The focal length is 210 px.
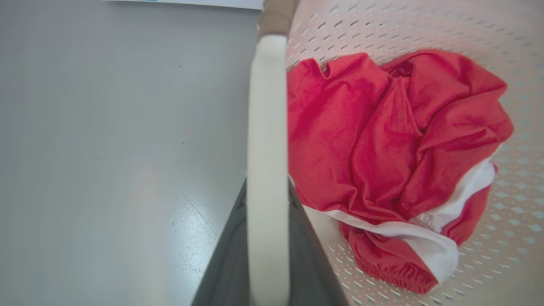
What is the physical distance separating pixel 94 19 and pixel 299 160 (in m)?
0.30

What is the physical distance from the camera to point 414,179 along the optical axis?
0.17 m

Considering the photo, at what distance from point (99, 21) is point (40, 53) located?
7.8cm

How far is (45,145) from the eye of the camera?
9.26 inches

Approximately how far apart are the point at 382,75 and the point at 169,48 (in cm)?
24.2

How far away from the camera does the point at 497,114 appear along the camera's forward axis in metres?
0.15

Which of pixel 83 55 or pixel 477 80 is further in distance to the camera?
pixel 83 55

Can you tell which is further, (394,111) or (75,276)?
(75,276)

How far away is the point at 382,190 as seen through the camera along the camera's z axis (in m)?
0.18

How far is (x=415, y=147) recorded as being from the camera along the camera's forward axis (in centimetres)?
17.4

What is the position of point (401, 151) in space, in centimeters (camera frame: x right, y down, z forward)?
(11.1, -0.9, 17.4)

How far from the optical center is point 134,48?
255mm

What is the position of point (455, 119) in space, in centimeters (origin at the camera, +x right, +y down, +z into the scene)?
(14.2, -3.3, 15.5)

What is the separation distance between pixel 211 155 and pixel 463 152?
22.8cm

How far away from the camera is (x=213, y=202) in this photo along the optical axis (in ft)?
0.72

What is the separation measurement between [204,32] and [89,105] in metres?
0.17

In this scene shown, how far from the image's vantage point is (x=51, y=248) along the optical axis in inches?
9.15

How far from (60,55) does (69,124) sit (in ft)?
0.27

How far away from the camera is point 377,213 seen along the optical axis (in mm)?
170

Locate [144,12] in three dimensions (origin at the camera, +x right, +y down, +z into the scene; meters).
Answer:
(-0.160, -0.190, 0.255)

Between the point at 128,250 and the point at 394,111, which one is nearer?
the point at 394,111
